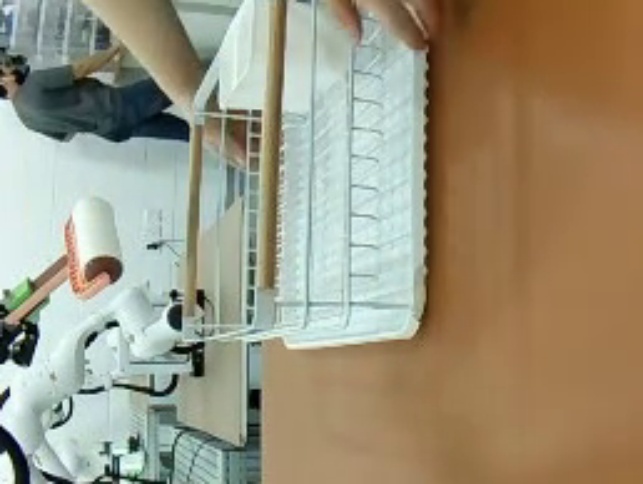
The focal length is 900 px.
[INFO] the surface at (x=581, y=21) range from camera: 0.577 meters.
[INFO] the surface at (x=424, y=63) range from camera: 0.842 meters.
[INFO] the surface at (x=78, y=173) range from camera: 3.732 meters.
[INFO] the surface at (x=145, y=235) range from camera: 3.787 meters.
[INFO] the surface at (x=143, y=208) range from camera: 3.799 meters.
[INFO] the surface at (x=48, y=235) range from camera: 3.661 meters.
